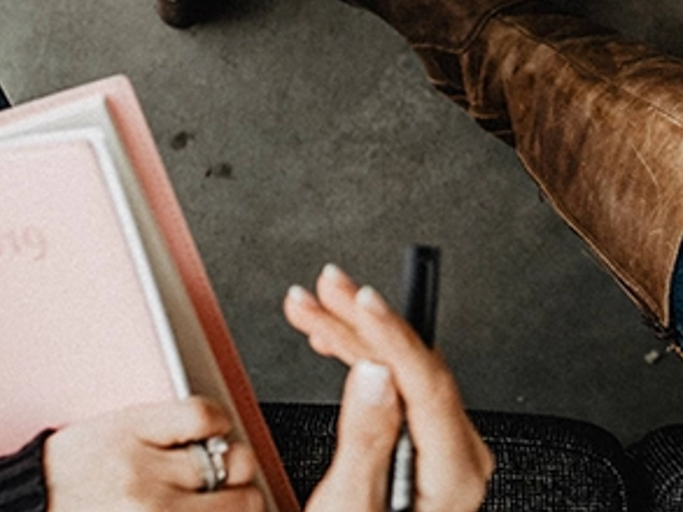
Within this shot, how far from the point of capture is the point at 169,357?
2.96 ft

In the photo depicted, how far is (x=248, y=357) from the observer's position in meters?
1.67

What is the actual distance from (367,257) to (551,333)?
0.70 ft

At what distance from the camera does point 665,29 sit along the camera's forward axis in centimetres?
159

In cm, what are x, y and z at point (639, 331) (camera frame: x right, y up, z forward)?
(32, -8, 159)

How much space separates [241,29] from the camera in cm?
165

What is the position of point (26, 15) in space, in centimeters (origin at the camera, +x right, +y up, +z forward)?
(-32, 26, 169)

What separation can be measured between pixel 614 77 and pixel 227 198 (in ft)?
1.78

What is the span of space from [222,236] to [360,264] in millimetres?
149

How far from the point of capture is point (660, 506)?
1.18 meters

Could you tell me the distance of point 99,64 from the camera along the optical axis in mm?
1685

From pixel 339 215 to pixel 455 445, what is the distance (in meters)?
0.89

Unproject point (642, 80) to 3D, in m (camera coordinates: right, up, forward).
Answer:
(0.25, 0.15, 1.24)

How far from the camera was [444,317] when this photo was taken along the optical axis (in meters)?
1.63

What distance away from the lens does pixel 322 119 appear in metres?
1.64

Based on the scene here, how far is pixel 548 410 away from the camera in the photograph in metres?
1.62

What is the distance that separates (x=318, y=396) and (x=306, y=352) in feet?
0.16

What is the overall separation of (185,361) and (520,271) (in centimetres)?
74
